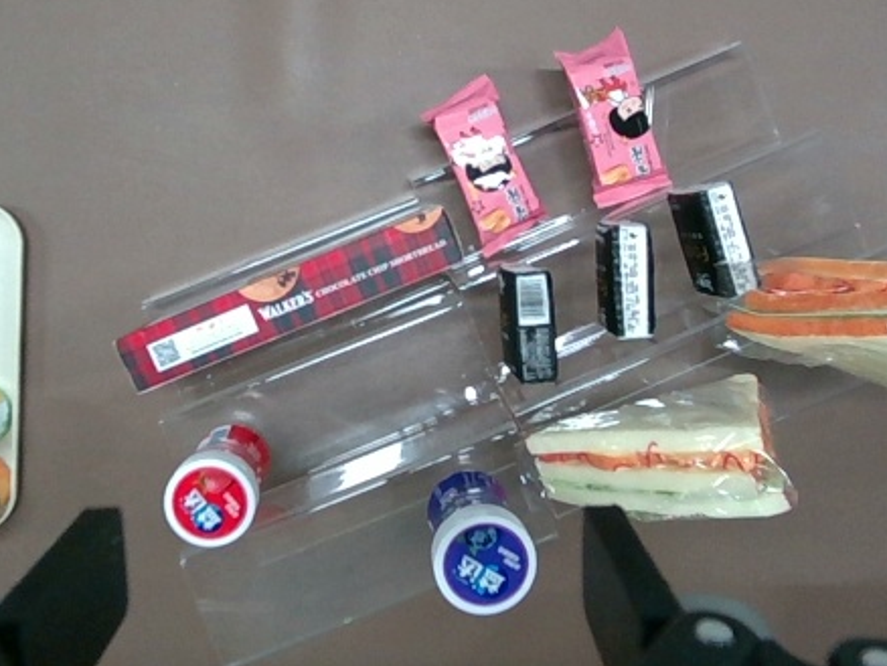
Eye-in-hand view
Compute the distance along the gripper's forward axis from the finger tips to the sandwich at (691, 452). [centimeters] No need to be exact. 25 cm
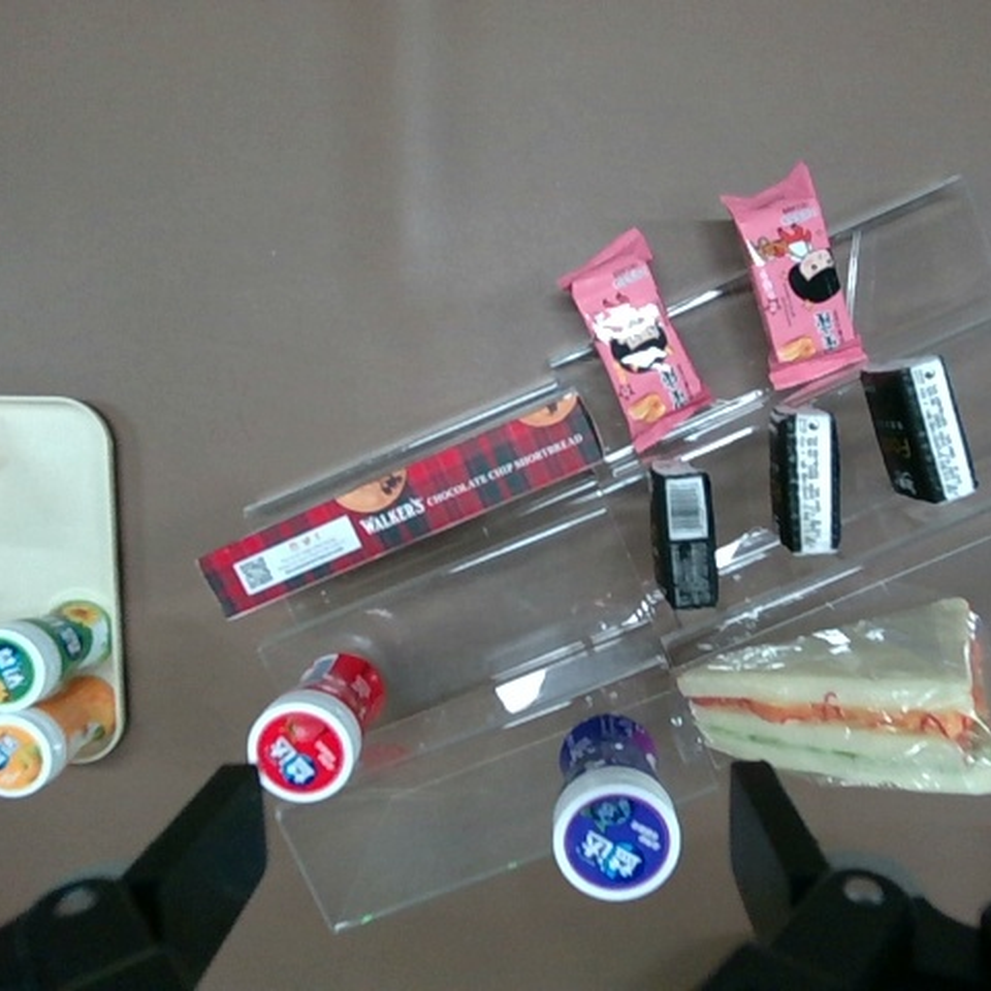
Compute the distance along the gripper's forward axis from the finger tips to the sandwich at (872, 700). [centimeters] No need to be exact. 17 cm
